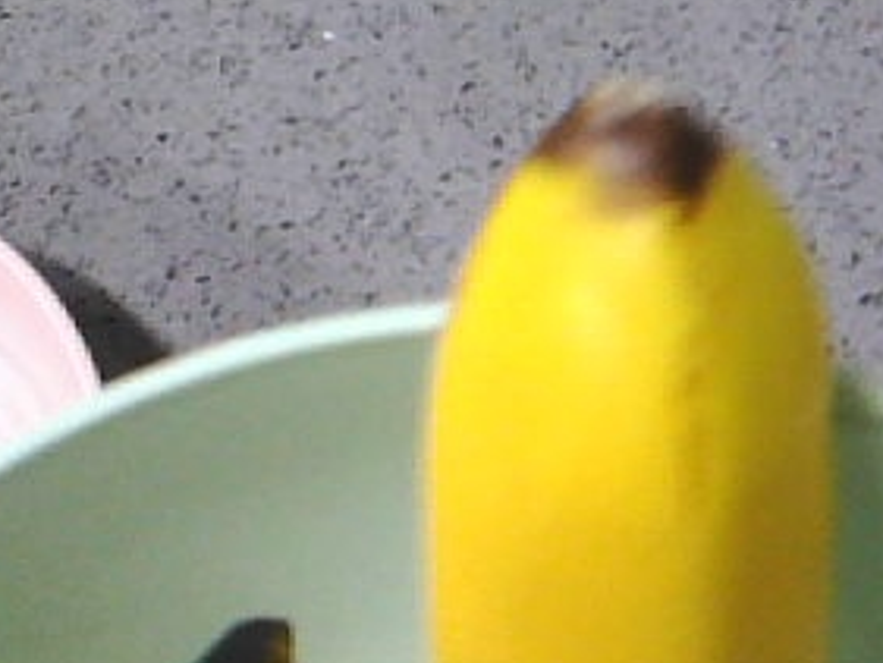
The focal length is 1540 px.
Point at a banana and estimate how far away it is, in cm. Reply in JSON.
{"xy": [630, 513], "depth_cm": 13.3}
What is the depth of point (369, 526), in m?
0.201
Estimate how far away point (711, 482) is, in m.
0.134
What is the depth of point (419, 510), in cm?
20.1
